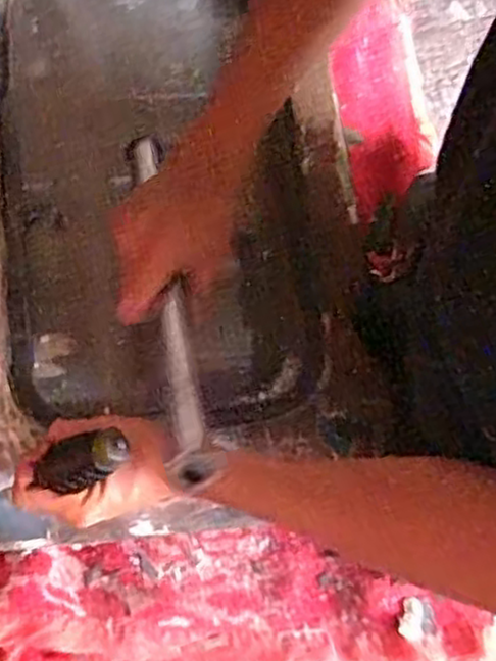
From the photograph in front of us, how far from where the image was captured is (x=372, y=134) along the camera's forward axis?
0.751 meters

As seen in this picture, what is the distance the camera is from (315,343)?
64.7cm

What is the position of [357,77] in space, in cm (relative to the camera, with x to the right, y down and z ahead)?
(10.7, -25.8, 75.9)

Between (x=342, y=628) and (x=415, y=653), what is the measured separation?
0.058 meters

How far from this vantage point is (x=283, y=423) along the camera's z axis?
2.052 feet

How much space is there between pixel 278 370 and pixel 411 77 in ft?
1.129

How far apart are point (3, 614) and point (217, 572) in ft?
0.587

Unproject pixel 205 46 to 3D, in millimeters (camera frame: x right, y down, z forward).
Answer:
(-41, -272, 693)

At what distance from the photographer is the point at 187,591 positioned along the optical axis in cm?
64.9

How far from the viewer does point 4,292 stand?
0.608m

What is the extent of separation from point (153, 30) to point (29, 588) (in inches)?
20.09

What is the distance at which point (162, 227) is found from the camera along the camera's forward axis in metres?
0.489

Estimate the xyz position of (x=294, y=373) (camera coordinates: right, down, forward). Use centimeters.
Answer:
(3.4, 3.3, 64.1)

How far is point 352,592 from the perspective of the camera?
668 millimetres

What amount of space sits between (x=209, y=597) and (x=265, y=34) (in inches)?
17.66

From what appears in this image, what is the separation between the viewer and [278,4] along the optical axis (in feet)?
1.582

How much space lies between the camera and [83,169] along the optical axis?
647mm
